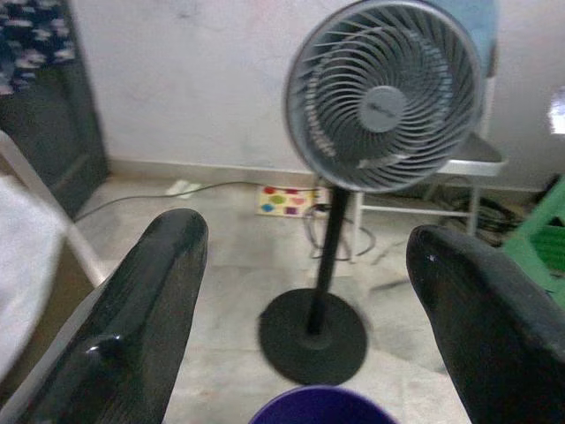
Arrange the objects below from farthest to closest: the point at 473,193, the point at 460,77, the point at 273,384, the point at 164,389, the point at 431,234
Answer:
the point at 473,193 > the point at 273,384 > the point at 460,77 > the point at 431,234 > the point at 164,389

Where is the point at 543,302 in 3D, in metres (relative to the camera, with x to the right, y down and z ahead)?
(0.045, 0.015, 0.062)

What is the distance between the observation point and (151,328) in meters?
0.06

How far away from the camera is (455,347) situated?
0.252 ft

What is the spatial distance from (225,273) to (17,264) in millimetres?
870

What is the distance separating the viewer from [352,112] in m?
0.51

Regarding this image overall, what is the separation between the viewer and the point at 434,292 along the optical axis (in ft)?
0.28

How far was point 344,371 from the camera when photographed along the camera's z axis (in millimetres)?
882

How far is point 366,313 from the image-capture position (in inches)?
40.75

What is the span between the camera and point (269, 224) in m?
1.29

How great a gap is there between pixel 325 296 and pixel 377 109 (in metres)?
0.51

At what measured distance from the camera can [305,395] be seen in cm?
57.0

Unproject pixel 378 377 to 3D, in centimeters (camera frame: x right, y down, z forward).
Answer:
(23.4, 40.6, 89.0)

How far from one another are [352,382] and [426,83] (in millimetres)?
705

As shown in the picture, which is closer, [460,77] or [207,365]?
[460,77]

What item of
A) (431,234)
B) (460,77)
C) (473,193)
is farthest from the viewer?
(473,193)

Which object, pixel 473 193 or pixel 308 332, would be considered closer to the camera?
pixel 308 332

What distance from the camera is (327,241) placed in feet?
2.51

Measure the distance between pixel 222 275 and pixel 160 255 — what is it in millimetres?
1054

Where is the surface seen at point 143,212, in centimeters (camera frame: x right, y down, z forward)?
(-49.5, -0.5, 126.7)

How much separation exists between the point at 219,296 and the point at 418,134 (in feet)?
2.42

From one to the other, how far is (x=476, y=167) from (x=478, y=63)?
612 mm

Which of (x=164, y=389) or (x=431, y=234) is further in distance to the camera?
(x=431, y=234)
